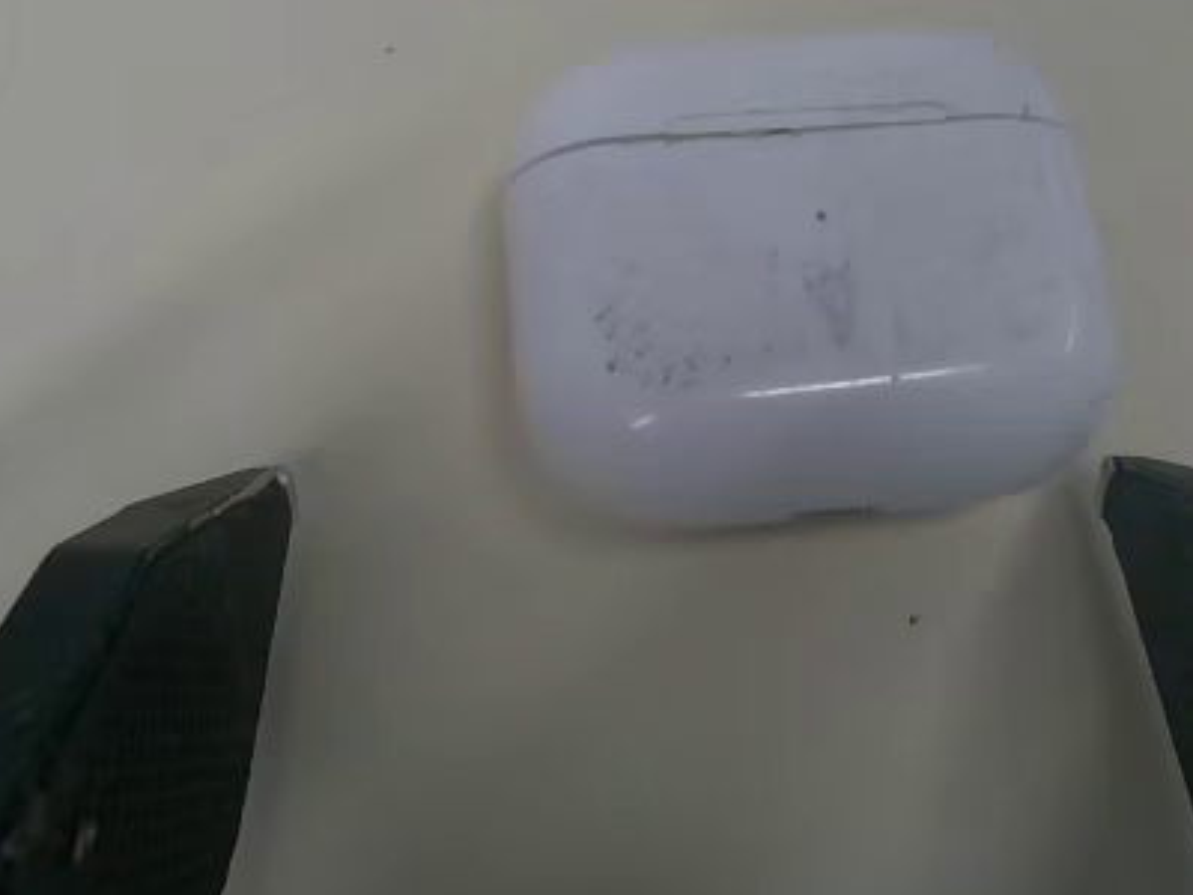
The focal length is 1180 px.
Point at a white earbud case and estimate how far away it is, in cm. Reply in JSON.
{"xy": [797, 311], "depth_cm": 8.8}
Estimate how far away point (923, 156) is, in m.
0.093
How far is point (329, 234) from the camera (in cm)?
11.1
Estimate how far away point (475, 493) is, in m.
0.105
